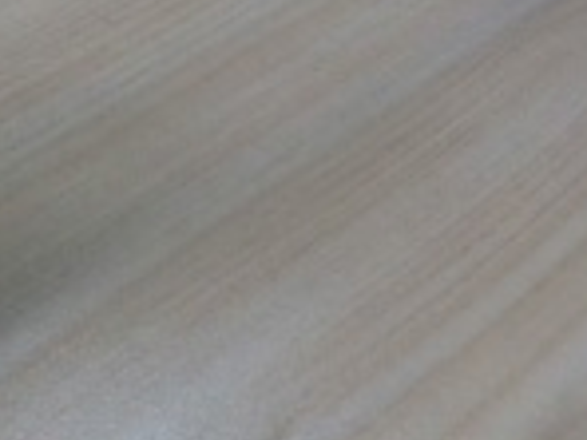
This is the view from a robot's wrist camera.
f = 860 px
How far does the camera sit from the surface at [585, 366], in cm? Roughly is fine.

11 centimetres, roughly.

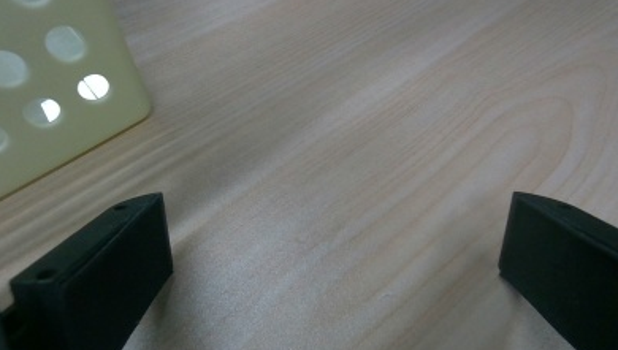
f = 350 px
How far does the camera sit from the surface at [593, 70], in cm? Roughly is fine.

14 centimetres, roughly.

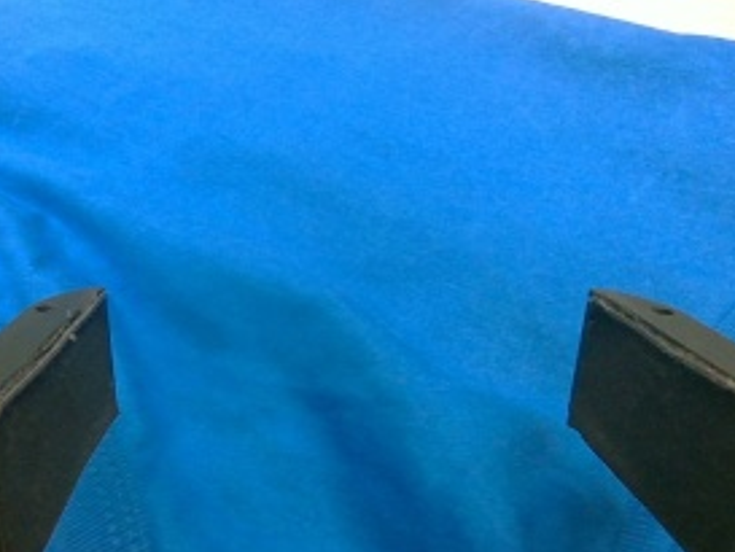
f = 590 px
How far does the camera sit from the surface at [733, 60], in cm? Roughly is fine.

18 centimetres, roughly.

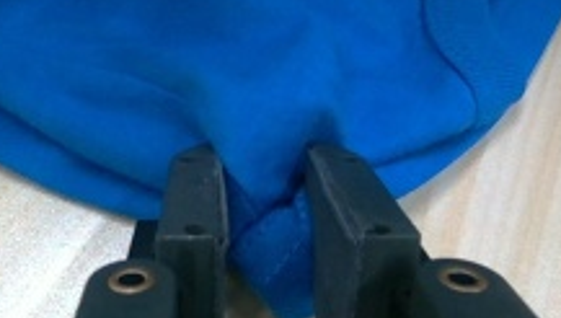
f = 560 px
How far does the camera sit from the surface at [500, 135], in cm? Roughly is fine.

13 centimetres, roughly.

